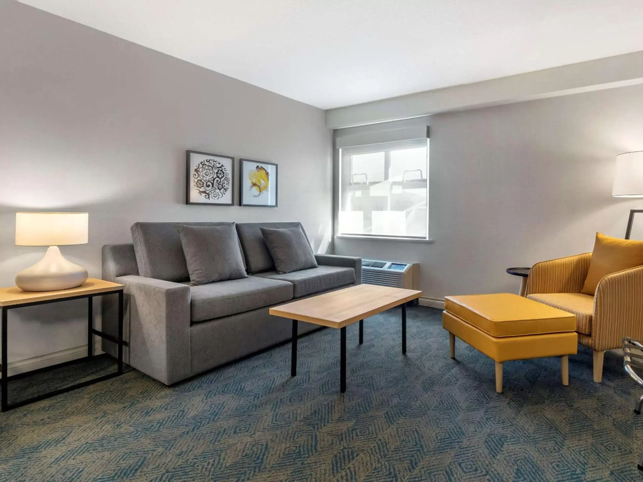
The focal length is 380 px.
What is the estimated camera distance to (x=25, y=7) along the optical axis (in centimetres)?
250

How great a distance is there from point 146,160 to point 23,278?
1.29 meters

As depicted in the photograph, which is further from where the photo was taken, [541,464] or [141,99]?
[141,99]

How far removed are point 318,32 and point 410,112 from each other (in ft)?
5.72

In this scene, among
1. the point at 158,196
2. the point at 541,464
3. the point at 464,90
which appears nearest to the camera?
the point at 541,464

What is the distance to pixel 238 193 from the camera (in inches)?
154

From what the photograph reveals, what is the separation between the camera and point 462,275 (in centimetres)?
413

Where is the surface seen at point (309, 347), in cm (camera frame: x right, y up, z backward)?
(-9, -83, -301)

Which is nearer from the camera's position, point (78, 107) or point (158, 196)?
point (78, 107)

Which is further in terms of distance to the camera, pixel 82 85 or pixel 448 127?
pixel 448 127

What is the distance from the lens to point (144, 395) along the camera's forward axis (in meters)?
2.22

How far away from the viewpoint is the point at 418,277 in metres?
4.43

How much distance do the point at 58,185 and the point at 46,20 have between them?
1.07m

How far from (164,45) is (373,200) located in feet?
9.07

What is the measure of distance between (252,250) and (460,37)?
8.11ft

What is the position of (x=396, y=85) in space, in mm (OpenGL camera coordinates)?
(773, 1604, -3939)

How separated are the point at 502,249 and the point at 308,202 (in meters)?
2.27

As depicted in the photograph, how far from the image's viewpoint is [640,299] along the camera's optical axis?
234 centimetres

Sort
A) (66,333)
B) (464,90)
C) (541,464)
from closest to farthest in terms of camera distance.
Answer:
(541,464) → (66,333) → (464,90)

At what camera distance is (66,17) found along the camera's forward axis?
267 centimetres

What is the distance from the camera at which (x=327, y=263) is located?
4118 mm

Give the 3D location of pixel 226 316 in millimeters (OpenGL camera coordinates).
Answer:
(-637, -509, -2631)

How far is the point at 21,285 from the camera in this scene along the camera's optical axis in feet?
7.38
